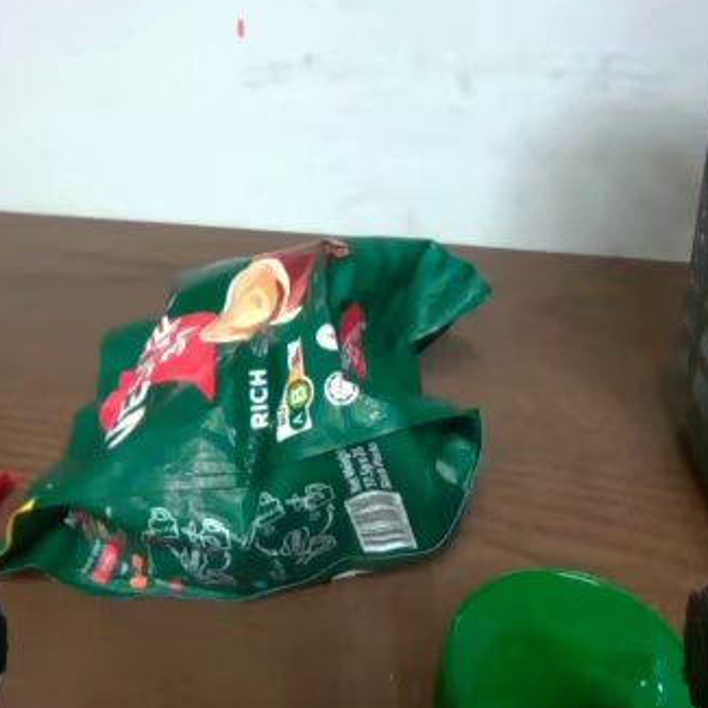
Operator: Of the left or right border of the picture, which does the green round cup sit nearer to?
Robot: right
Operator: Does the green round cup fall inside the left half of the frame?
Robot: no
